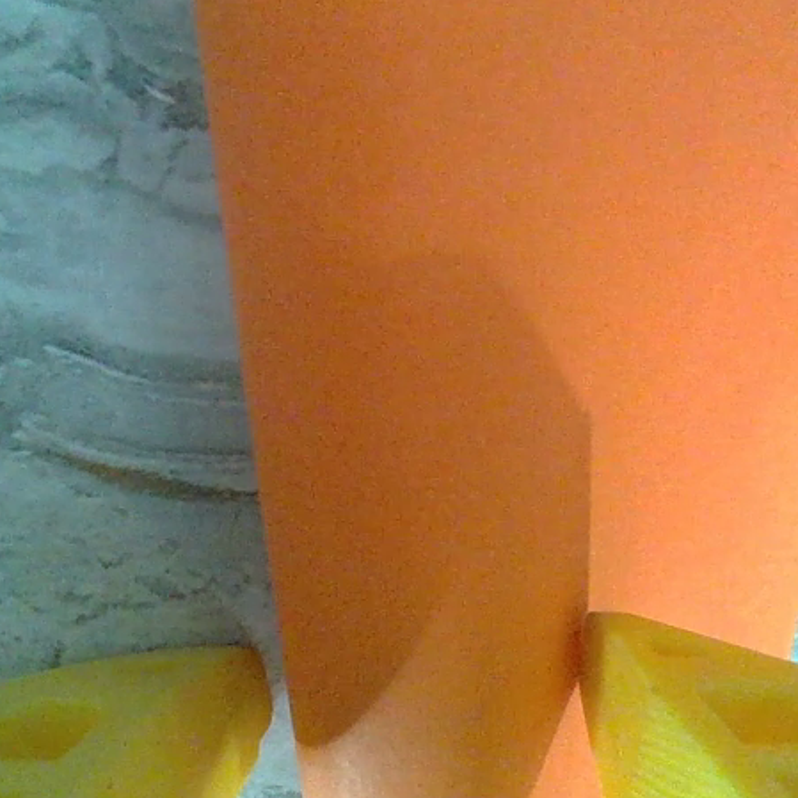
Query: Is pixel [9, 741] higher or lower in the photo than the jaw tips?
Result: Pixel [9, 741] is lower in the photo.
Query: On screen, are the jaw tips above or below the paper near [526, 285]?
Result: The jaw tips appear below the paper near [526, 285] in the shot.
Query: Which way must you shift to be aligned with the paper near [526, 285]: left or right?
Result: For the paper near [526, 285], it's right.
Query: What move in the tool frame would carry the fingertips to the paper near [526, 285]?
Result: Go 1.3 cm right, 4.9 cm up and 0.5 cm forward.
